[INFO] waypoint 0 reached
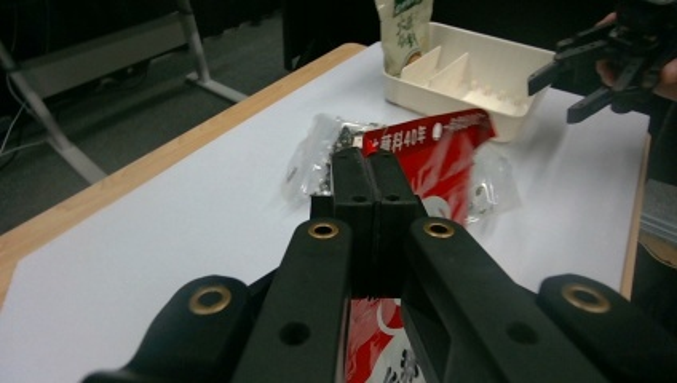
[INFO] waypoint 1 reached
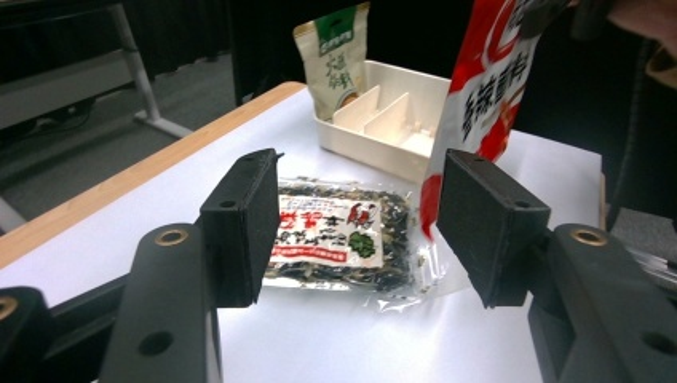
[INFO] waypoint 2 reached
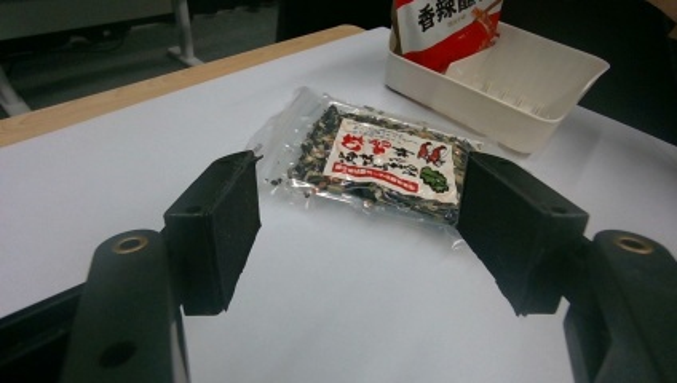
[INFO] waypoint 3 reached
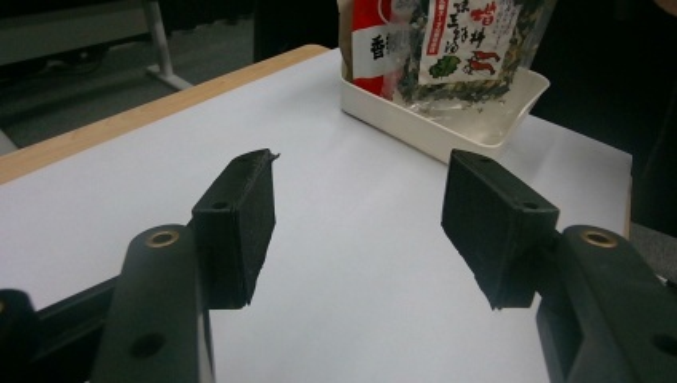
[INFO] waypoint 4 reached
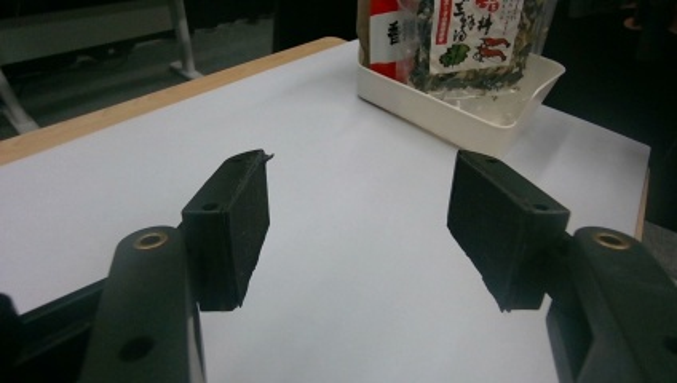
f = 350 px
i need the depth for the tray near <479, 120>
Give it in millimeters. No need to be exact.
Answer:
390 mm
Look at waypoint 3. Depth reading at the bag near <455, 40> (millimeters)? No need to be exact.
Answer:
379 mm
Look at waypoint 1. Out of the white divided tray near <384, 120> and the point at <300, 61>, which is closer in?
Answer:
the white divided tray near <384, 120>
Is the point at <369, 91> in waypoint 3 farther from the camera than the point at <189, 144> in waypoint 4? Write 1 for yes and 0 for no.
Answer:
1
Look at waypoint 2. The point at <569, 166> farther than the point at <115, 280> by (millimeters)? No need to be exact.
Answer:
343 mm
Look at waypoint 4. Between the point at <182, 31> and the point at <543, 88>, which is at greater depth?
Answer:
the point at <182, 31>
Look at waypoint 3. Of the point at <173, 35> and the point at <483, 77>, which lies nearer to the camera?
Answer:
the point at <483, 77>
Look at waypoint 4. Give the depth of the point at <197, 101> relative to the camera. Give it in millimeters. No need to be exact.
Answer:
447 mm
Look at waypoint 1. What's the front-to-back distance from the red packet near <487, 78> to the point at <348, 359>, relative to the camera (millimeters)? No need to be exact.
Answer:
56 mm
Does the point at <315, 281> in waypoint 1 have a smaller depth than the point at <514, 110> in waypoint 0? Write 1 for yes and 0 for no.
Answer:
1
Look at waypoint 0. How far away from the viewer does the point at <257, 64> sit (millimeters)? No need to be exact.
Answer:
2153 mm
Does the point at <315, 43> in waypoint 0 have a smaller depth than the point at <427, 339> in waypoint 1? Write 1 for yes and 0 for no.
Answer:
0
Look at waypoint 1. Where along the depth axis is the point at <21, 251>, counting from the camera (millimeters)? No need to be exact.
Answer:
364 mm
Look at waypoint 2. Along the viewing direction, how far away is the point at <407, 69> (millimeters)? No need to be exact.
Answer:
429 mm
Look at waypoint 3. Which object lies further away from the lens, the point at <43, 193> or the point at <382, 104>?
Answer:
the point at <382, 104>
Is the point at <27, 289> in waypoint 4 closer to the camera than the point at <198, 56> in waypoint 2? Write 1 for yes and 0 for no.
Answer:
1
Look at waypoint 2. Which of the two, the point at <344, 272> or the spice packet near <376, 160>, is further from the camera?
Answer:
the spice packet near <376, 160>
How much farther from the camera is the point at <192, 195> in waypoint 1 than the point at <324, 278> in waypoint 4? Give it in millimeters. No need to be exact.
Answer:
151 mm
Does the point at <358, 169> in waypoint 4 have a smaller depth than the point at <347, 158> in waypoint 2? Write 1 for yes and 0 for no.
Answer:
0
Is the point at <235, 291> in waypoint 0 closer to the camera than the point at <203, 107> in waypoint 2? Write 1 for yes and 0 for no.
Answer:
1
